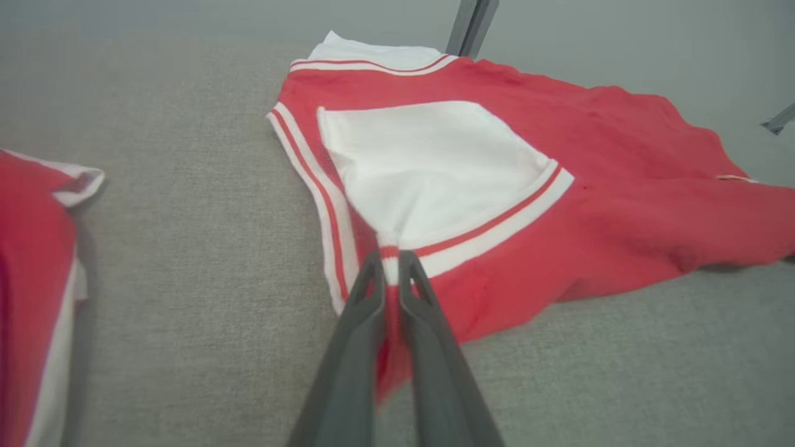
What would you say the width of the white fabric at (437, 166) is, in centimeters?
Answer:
12.6 centimeters
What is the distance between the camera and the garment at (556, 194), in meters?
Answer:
0.176 meters
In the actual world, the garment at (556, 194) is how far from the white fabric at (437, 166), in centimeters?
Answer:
7.2 centimeters
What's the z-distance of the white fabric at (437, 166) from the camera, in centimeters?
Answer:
16.9 centimeters
